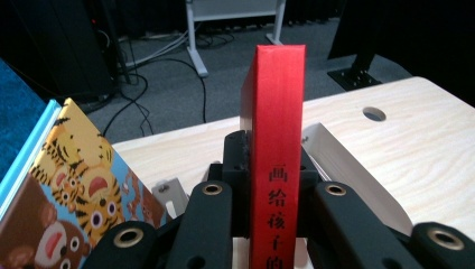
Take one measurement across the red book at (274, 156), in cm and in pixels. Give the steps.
Physical size ≈ 1.3 cm
Edges: (250, 156), (299, 157)
Apparent size = sqrt((299 - 250)^2 + (157 - 156)^2) = 49 px
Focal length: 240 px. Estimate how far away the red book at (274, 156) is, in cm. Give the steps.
Depth = focal length * physical size / apparent size = 240 * 1.3 / 49 = 6.4 cm
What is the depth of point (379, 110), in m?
0.55
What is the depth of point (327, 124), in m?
0.50
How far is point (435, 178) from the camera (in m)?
0.42
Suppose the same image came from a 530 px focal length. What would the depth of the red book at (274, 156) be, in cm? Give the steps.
Depth = focal length * physical size / apparent size = 530 * 1.3 / 49 = 14.1 cm
